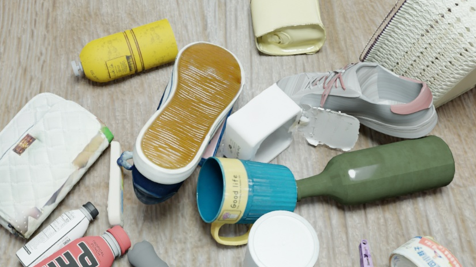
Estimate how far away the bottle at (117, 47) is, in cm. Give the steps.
Opposite edges: (72, 69), (175, 38)
Real span parallel to the image plane ≈ 17.1 cm
Apparent span = √((175 − 72)² + (69 − 38)²) = 108 px
Focal length ≈ 530 px
Depth = focal length × real span ÷ apparent span = 530 × 17.1 ÷ 108 = 83.9 cm
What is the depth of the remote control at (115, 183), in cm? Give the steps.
Opposite edges: (115, 140), (115, 225)
Real span parallel to the image plane ≈ 11.9 cm
Apparent span = 225 − 140 = 85 px
Depth = focal length × real span ÷ apparent span = 530 × 11.9 ÷ 85 = 74.2 cm
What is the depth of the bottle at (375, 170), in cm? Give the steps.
Opposite edges: (296, 190), (453, 158)
Real span parallel to the image plane ≈ 21.4 cm
Apparent span = √((453 − 296)² + (190 − 158)²) = 160 px
Depth = focal length × real span ÷ apparent span = 530 × 21.4 ÷ 160 = 70.9 cm
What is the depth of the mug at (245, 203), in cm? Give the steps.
Opposite edges: (196, 199), (297, 199)
Real span parallel to the image plane ≈ 13.1 cm
Apparent span = 297 − 196 = 101 px
Depth = focal length × real span ÷ apparent span = 530 × 13.1 ÷ 101 = 68.7 cm
